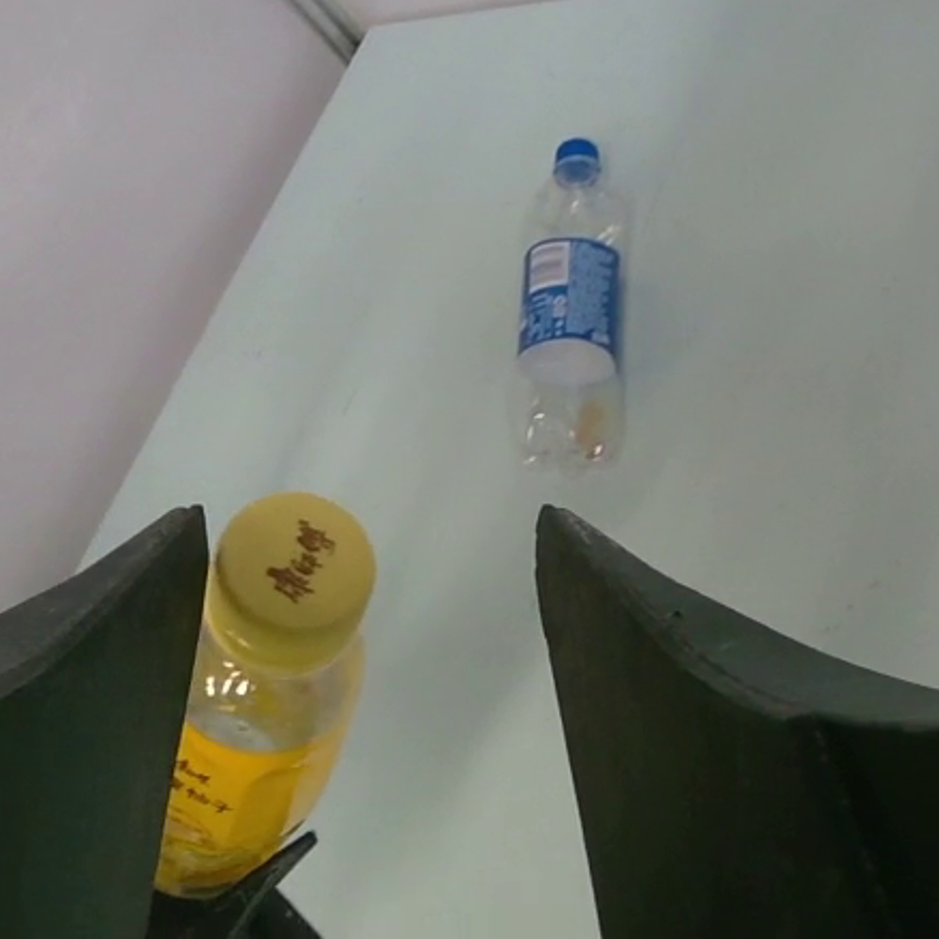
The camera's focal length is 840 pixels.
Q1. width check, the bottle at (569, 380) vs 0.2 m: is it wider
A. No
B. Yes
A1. A

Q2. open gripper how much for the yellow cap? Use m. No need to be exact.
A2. 0.03 m

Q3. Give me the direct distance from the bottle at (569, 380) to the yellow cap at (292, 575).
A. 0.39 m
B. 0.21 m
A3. A

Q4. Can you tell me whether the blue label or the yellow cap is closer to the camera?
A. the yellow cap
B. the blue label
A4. A

